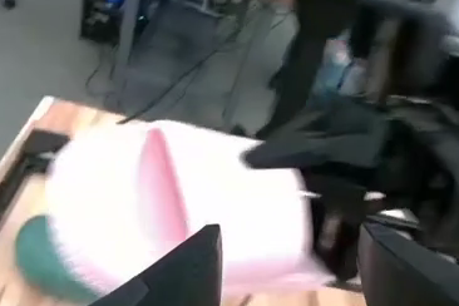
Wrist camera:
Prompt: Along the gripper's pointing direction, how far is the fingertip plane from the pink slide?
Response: Approx. 9.4 centimeters.

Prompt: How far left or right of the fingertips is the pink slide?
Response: 6.1 centimeters left.

